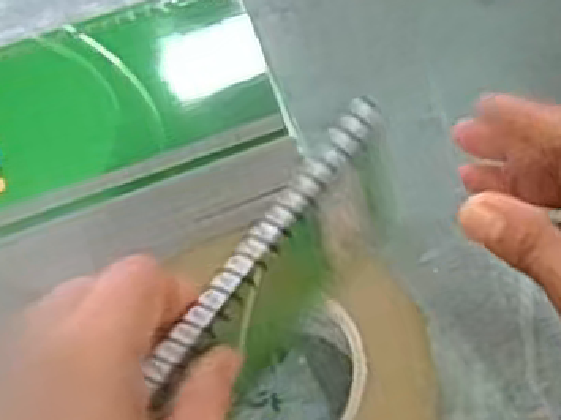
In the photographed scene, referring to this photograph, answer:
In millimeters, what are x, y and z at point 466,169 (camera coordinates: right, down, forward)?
(70, -15, 406)

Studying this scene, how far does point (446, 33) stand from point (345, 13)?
0.176 feet

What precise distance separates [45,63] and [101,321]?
21.7cm

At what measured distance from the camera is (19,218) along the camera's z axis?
43.4 centimetres

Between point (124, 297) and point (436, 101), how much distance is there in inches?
10.59

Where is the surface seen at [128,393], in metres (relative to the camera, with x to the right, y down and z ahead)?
(-0.037, 0.045, 0.279)

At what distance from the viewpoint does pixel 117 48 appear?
0.467m

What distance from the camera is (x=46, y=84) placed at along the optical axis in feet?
1.518

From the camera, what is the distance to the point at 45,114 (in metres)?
0.456

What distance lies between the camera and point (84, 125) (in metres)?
0.450

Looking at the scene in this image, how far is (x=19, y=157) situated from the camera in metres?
0.449

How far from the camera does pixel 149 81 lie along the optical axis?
45.5cm

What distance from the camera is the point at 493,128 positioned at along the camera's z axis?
38.0 cm

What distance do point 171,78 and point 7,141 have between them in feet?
0.225

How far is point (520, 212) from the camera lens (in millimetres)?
347

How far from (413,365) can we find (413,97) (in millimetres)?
155

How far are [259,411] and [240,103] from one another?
0.429 ft

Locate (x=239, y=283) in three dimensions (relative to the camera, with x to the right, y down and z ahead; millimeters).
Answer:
(-12, 21, 326)
